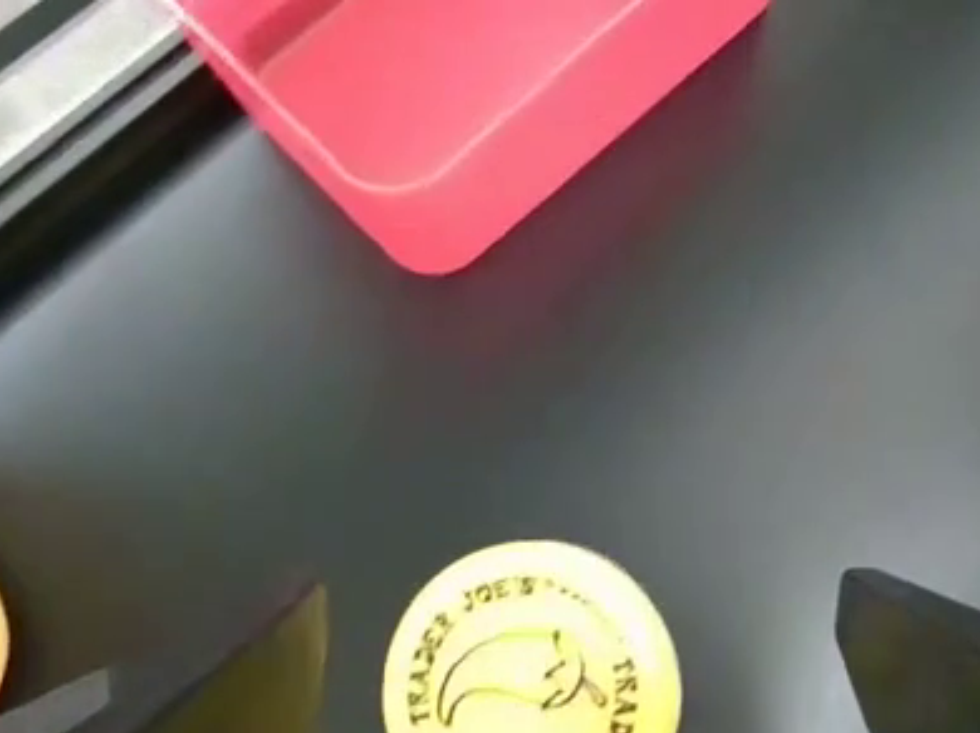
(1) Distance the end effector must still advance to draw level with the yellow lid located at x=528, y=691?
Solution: approx. 13 mm
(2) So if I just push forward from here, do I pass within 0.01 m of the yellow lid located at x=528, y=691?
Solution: no
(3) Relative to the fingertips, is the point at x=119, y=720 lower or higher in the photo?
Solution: lower
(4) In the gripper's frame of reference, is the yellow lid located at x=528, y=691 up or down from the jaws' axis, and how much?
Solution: 24 mm down
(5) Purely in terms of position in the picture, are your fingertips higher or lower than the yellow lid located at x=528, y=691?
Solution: higher
